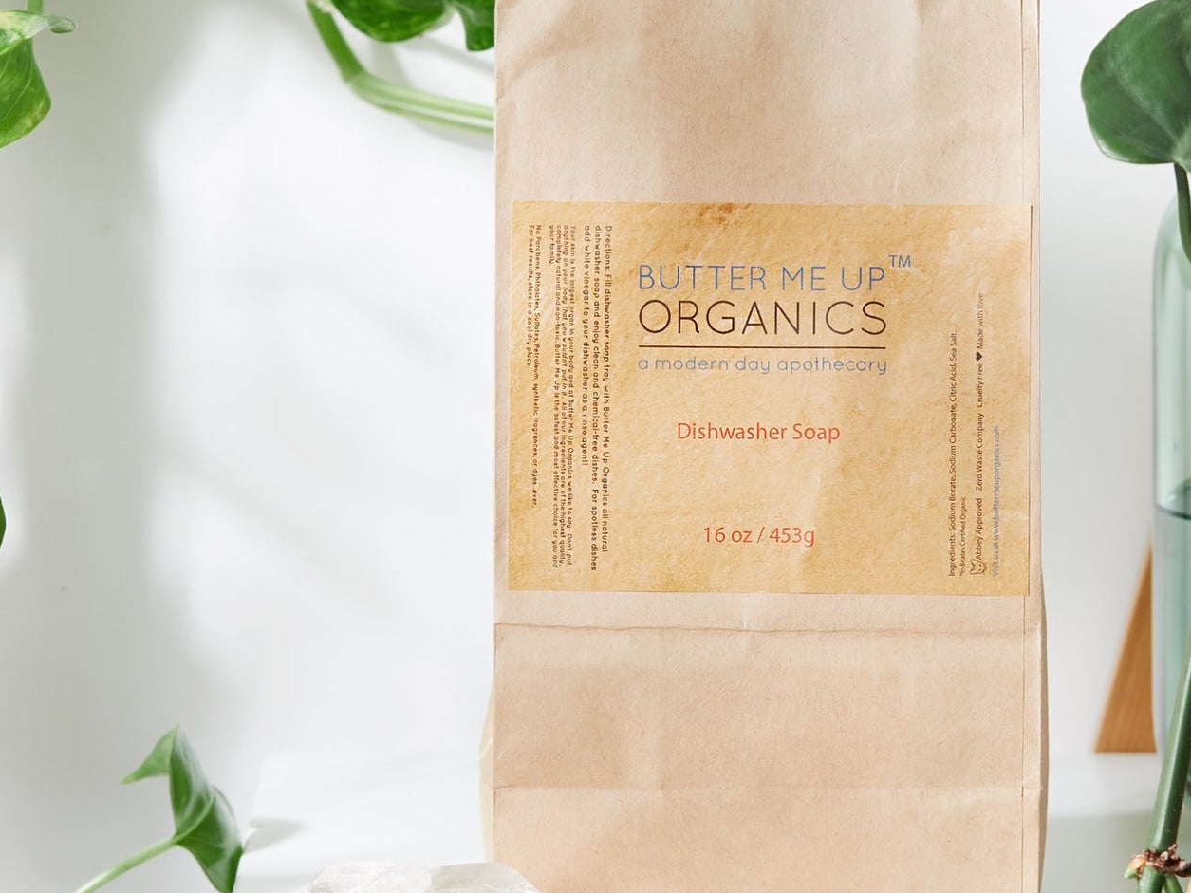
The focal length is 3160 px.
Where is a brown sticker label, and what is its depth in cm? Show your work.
Location: (768, 399)
Opposite edges: (513, 399), (1029, 399)
Apparent span = 1029 - 513 = 516 px
Actual span ≈ 9.8 cm
Distance from the camera = focal length * actual span / apparent span = 3160 * 9.8 / 516 = 60.0 cm
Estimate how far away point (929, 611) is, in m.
0.599
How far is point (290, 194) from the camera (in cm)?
73.6
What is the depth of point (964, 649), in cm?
59.9
